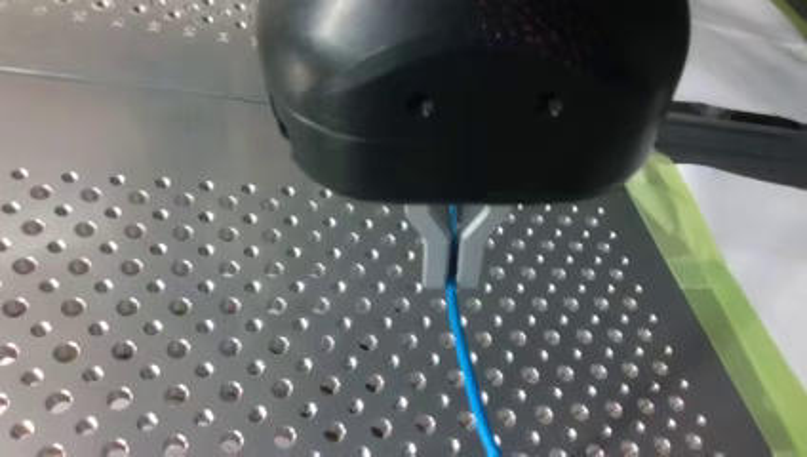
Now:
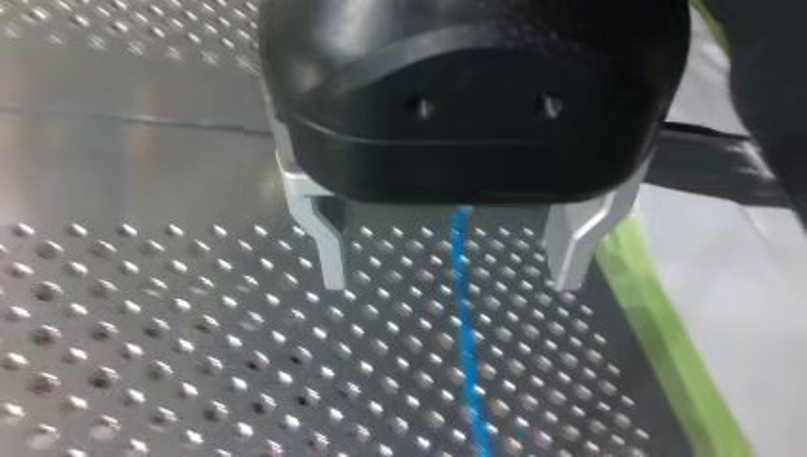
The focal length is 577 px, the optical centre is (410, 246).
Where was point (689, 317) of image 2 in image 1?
[763, 304]
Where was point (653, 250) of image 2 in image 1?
[720, 234]
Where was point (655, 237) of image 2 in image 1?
[722, 221]
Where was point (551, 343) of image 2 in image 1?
[594, 319]
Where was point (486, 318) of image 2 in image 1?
[521, 289]
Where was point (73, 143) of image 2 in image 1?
[118, 111]
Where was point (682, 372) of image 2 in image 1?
[753, 360]
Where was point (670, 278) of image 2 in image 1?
[740, 264]
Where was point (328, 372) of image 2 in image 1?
[345, 326]
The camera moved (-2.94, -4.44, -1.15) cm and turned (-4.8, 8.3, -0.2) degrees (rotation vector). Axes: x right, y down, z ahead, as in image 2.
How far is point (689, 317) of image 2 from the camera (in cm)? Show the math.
In image 1: (763, 304)
Lens distortion: small
With the camera's turn undone = (763, 304) rotated by (4.8, -8.3, 0.2) degrees = (655, 254)
Shift in y = 254 - 317 = -63 px
Pixels from centre = 254 - 246 = 8 px
Depth = (focal length * move down - pixels from centre * move ahead) / shift = (577 * (-4.44) - 8 * (-1.15)) / (-63) = (-2561.88 - (-9.2)) / (-63) = -2552.68 / (-63) = 40.5 cm
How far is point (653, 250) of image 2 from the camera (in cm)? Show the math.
In image 1: (720, 234)
Lens distortion: small
With the camera's turn undone = (720, 234) rotated by (4.8, -8.3, 0.2) degrees = (621, 189)
Shift in y = 189 - 250 = -61 px
Pixels from centre = 189 - 246 = -57 px
Depth = (focal length * move down - pixels from centre * move ahead) / shift = (577 * (-4.44) - (-57) * (-1.15)) / (-61) = (-2561.88 - 65.55) / (-61) = -2627.43 / (-61) = 43.1 cm
